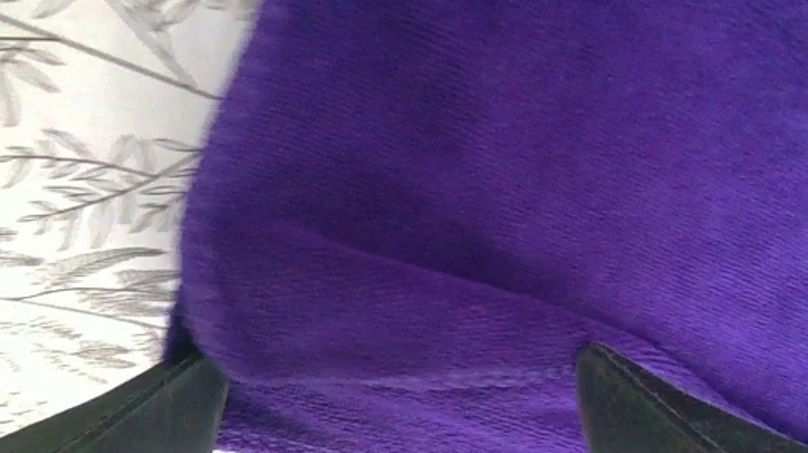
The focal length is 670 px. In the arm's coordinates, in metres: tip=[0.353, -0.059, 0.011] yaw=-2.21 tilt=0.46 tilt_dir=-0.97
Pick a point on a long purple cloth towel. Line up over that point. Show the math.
Long purple cloth towel: pixel (575, 136)
Where the gripper would land: (399, 354)
Error right in the picture ≈ 0.038 m
Error up in the picture ≈ 0.048 m
Picture right, in the arm's axes = (cos(yaw), sin(yaw)) = (cos(-2.21), sin(-2.21)) = (-0.597, -0.803)
Picture up, in the arm's axes = (-sin(yaw), cos(yaw)) = (0.803, -0.597)
Move = error right × picture right + error up × picture up = 0.038 × (-0.597, -0.803) + 0.048 × (0.803, -0.597) = (0.016, -0.059) m
New position = tip + move = (0.353, -0.059) + (0.016, -0.059) = (0.369, -0.118) m
Length of the move = √(0.016² + (-0.059)²) = 0.061 m
Lined up before moving (within 0.02 m)? 0.061 ≥ 0.02, so no
